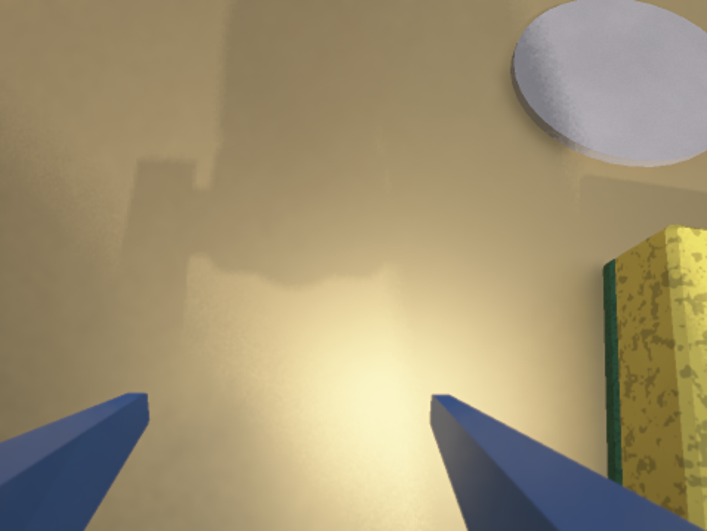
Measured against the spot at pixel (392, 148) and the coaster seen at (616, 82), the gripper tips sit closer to the spot at pixel (392, 148).
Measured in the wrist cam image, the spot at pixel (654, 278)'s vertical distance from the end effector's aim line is 0.037m up.
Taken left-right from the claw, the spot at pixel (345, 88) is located 0.020m to the right.
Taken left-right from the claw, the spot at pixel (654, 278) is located 0.111m to the right.
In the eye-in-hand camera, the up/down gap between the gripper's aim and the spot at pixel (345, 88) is 0.113m up.
